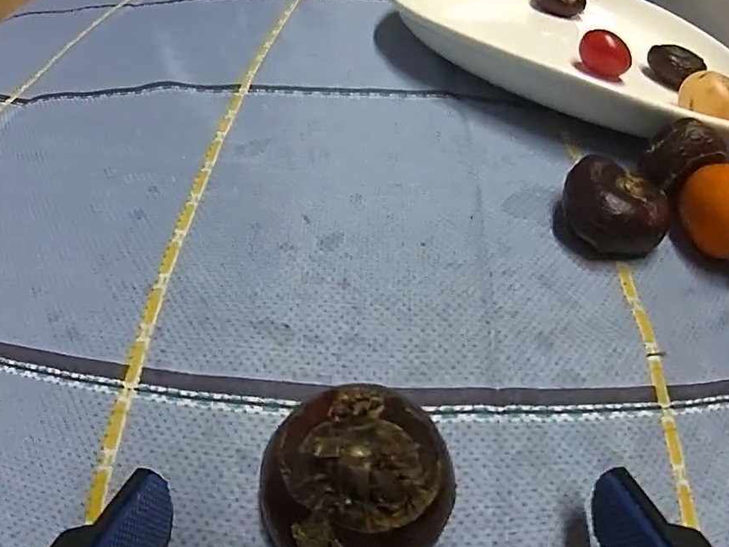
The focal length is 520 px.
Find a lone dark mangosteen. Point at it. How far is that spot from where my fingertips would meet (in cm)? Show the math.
Where the fingertips would meet: at (378, 465), depth: about 13.1 cm
Lone dark mangosteen: at (359, 484), depth: about 9.6 cm
Ahead = object depth - fingertip depth = 9.6 - 13.1 = -3.5 cm
Right of the fingertips: about -0.4 cm
Down from the fingertips: about -0.5 cm
Straight-line distance = sqrt(ahead^2 + right^2 + down^2) = sqrt((-3.5)^2 + (-0.4)^2 + (-0.5)^2) = 3.6 cm
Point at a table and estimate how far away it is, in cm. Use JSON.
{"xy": [8, 282], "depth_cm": 15.5}
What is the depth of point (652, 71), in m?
0.282
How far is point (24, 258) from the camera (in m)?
0.162
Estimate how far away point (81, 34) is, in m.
0.297
